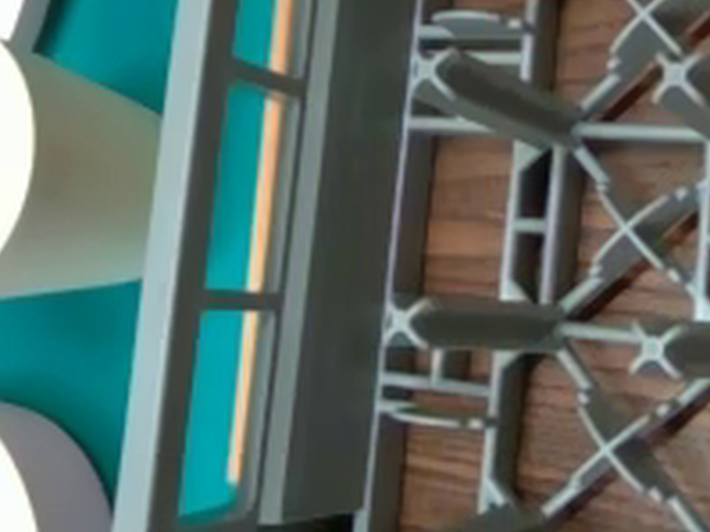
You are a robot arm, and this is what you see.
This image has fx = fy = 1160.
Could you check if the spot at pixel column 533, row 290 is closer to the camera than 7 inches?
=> No.
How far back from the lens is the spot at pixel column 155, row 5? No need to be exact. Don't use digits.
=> Sixteen inches.
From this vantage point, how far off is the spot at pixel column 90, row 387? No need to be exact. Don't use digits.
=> Sixteen inches.
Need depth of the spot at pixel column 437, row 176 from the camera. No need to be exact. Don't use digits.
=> Thirteen inches.
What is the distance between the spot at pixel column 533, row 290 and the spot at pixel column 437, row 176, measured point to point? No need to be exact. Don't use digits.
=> Two inches.
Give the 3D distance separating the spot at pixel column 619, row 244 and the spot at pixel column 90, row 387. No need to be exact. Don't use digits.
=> Eight inches.
